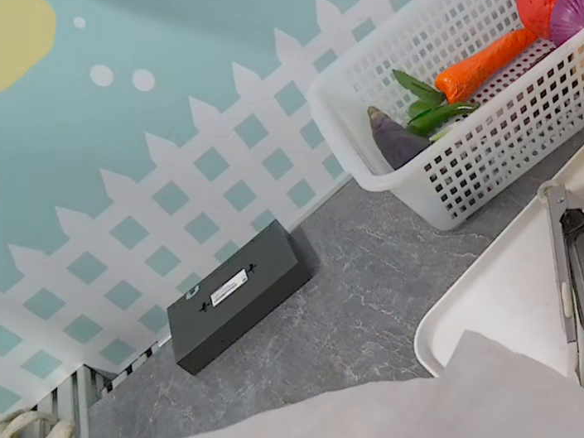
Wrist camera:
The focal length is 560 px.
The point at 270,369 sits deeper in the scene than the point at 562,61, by 13.3 cm.
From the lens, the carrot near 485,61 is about 62.6 cm away.
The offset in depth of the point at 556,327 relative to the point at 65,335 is -39.3 cm.
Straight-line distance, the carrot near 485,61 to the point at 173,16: 33.1 cm.
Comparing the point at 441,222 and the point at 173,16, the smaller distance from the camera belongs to the point at 441,222.
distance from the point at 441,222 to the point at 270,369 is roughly 21.5 cm
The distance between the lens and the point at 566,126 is 48.4 cm.
